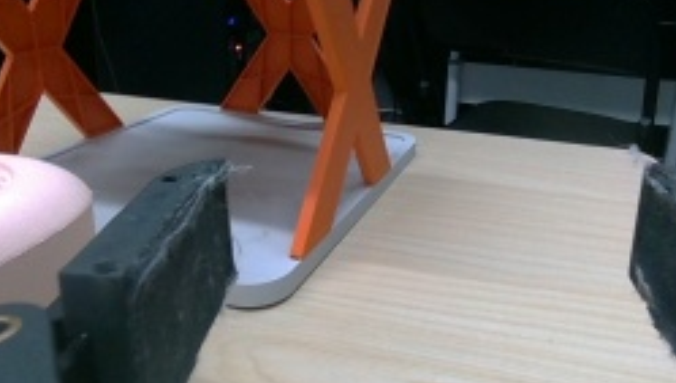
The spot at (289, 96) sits 1.975 meters from the camera.
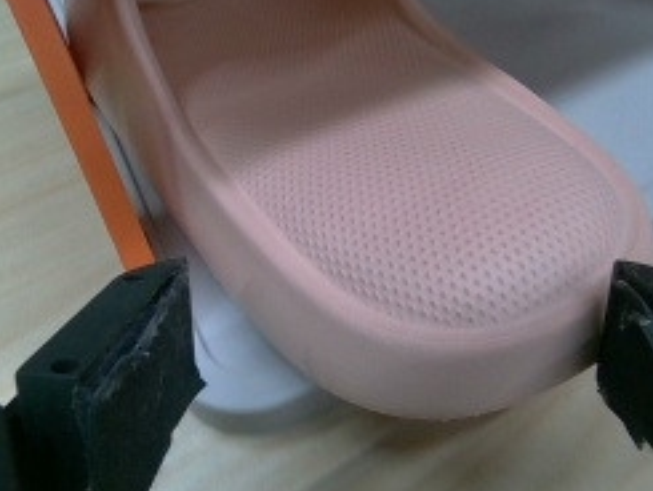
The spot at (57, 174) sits 0.202 meters from the camera.
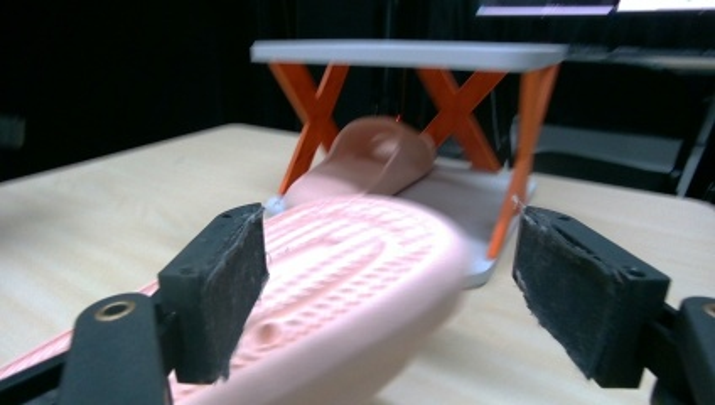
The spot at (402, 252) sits 0.138 meters from the camera.
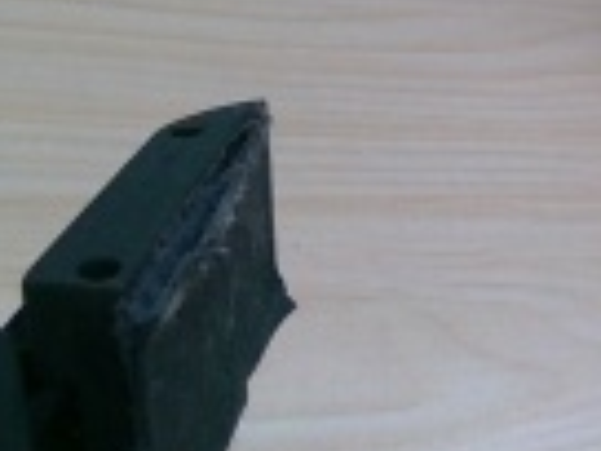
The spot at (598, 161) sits 0.259 meters from the camera.
